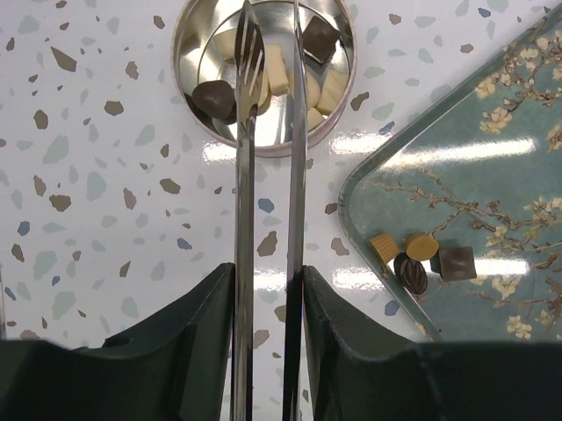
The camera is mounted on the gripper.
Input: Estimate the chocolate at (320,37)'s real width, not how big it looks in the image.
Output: 1.1 inches.
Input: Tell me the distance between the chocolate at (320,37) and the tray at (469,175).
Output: 6.6 inches.
